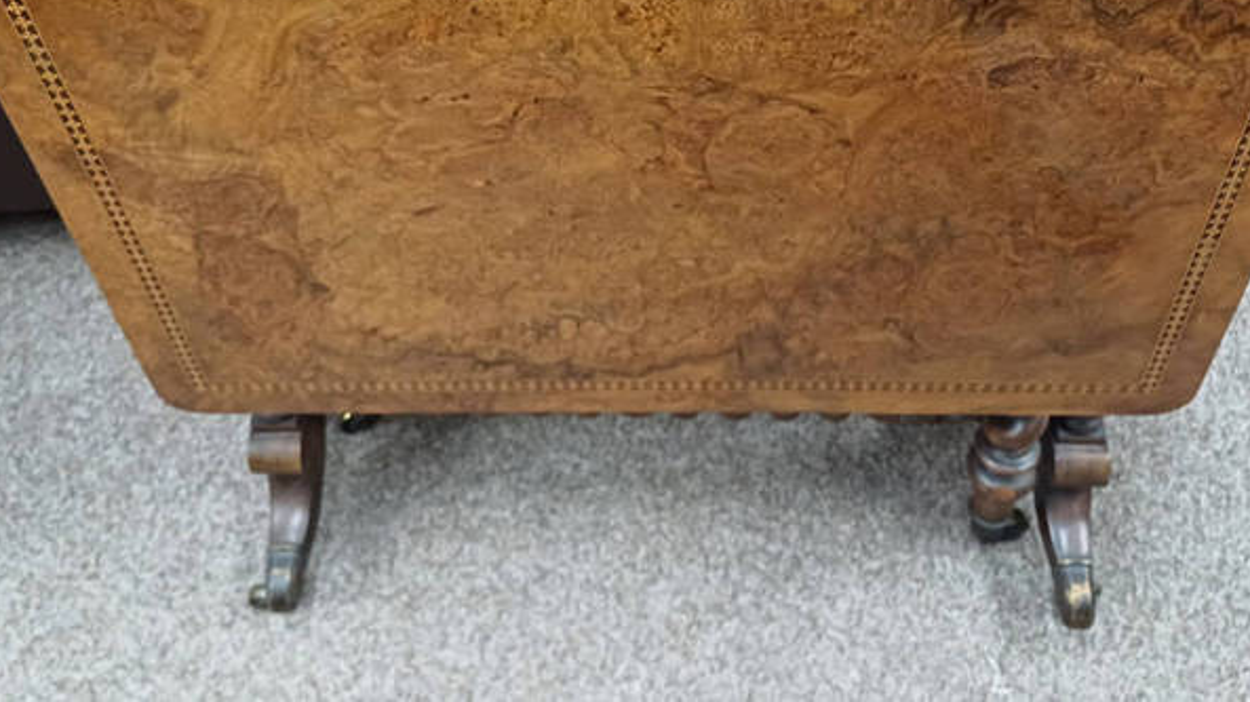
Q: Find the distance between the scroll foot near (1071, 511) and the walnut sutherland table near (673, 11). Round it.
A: Around 0.7 meters
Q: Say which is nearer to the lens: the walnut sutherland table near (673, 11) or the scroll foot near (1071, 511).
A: The walnut sutherland table
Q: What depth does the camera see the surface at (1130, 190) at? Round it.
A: Around 1.3 meters
